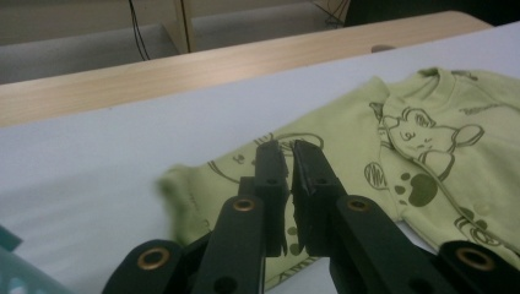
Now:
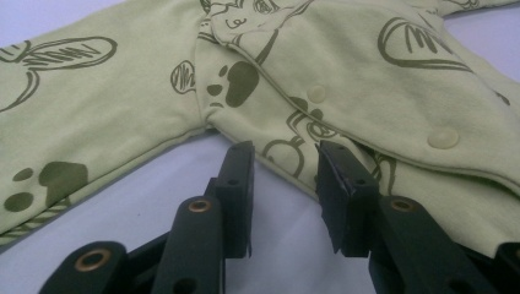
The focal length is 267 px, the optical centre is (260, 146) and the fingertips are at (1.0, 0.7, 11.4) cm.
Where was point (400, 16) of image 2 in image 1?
out of view
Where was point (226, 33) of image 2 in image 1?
[404, 146]
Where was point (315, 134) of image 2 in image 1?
[479, 239]
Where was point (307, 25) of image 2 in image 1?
[478, 156]
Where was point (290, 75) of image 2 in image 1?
[462, 191]
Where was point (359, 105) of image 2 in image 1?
out of view
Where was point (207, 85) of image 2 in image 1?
[394, 185]
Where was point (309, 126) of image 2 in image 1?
[473, 231]
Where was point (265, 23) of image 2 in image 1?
[431, 140]
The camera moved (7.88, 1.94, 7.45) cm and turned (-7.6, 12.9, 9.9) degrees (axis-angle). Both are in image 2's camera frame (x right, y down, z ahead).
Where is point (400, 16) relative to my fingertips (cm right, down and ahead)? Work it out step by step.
In image 1: out of view, so can't triangulate
Depth ~ 12.1 cm
Right of the camera = (x - centre x) * depth / focal length = (400 - 260) * 12.1 / 267 = 6.3 cm
Down from the camera = (y - centre y) * depth / focal length = (16 - 146) * 12.1 / 267 = -5.9 cm
Offset = (right, down, depth) - fingertips = (6.3, -5.9, 12.1) - (1.0, 0.7, 11.4) = (5.3, -6.6, 0.7) cm
Between the fingers? no
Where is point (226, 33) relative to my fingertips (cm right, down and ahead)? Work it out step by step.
In image 1: (404, 146)
Lens distortion: small
Corrected for the turn = (404, 146) rotated by (7.6, -12.9, -9.9) degrees = (330, 94)
Shift in x = 330 - 226 = 104 px
Pixels from centre = 330 - 260 = 70 px
Depth = (focal length * move right - pixels from centre * move ahead) / shift = (267 * 7.88 - 70 * 7.45) / 104 = (2103.96 - 521.5) / 104 = 1582.46 / 104 = 15.2 cm
Right of the camera = (x - centre x) * depth / focal length = (226 - 260) * 15.2 / 267 = -1.9 cm
Down from the camera = (y - centre y) * depth / focal length = (33 - 146) * 15.2 / 267 = -6.4 cm
Offset = (right, down, depth) - fingertips = (-1.9, -6.4, 15.2) - (1.0, 0.7, 11.4) = (-2.9, -7.1, 3.8) cm
Between the fingers? no
